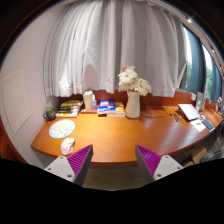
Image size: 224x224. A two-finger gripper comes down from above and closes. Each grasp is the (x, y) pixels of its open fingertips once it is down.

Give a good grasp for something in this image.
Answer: [[60, 148], [73, 150]]

